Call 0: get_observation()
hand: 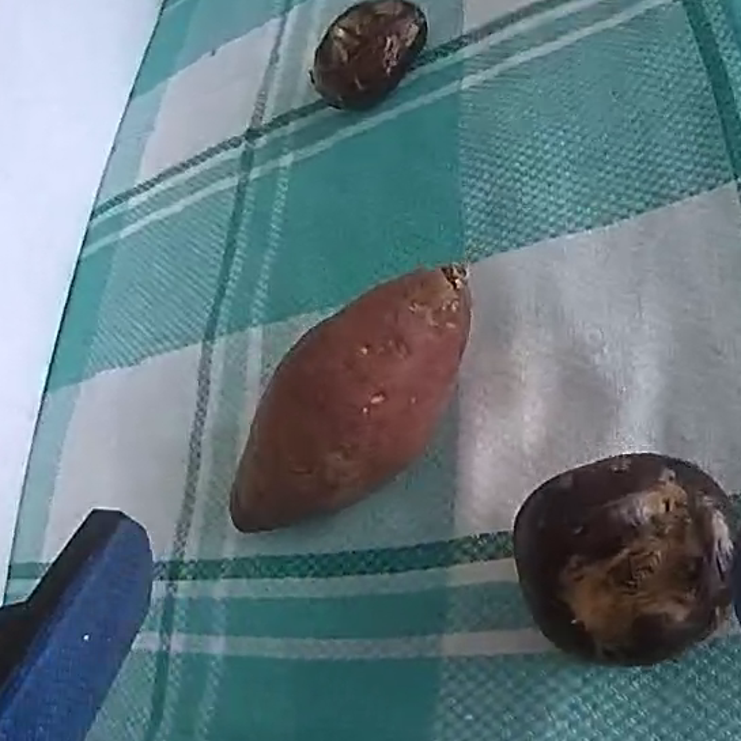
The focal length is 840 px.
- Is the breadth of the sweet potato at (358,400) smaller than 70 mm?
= yep
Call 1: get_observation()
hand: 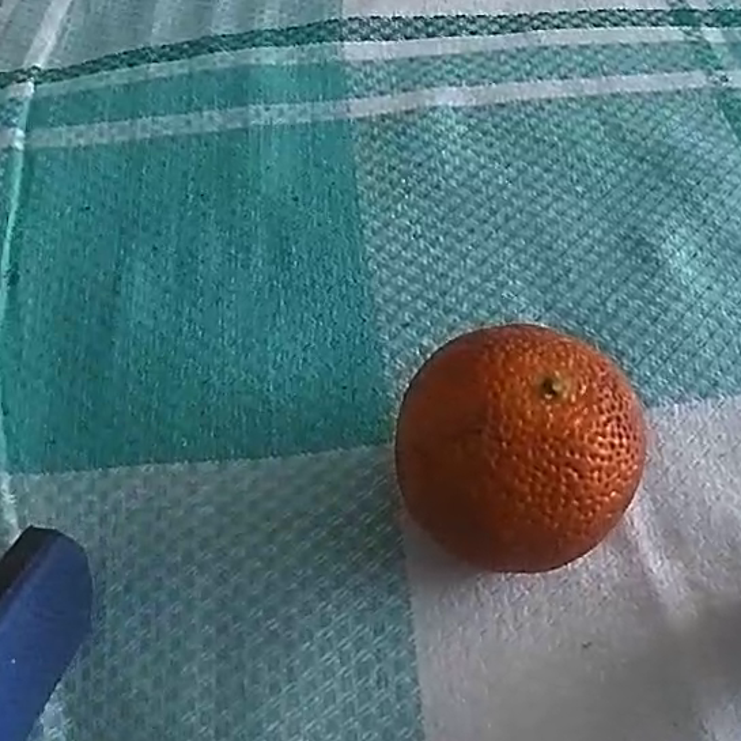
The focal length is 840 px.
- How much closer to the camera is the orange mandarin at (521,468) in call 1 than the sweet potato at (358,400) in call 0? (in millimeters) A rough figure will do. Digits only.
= 90
